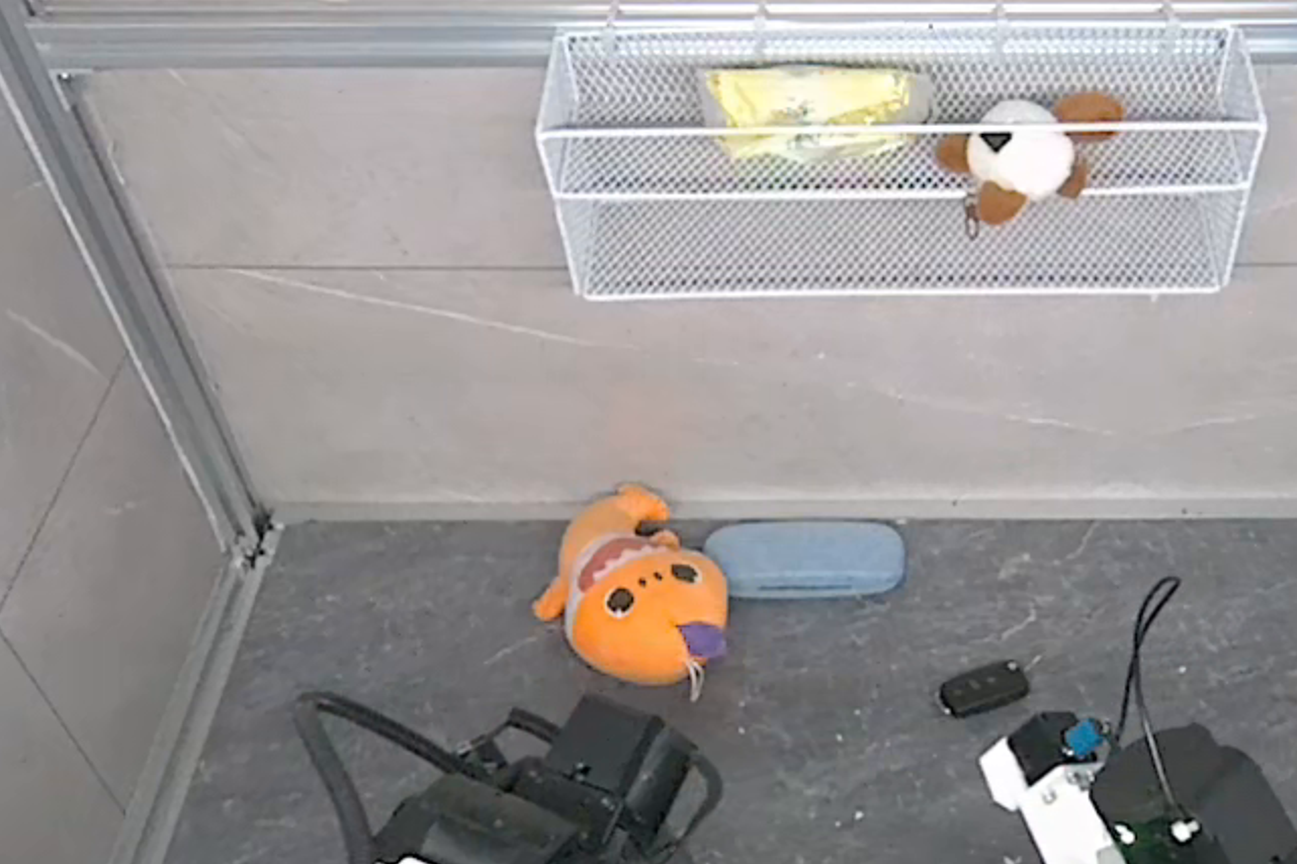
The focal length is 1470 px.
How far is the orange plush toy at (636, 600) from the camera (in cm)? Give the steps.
Physical span ≈ 11.8 cm
Edge pixels: (585, 662), (686, 539)
Span in the image = sqrt((686 - 585)^2 + (662 - 539)^2) = 159 px
Depth = focal length * physical span / span in the image = 1470 * 11.8 / 159 = 109.1 cm
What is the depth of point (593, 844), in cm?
60.7
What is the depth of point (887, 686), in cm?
112.3
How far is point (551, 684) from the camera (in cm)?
112.3
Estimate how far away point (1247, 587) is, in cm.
118.4
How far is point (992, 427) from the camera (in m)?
1.214
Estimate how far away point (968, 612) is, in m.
1.172
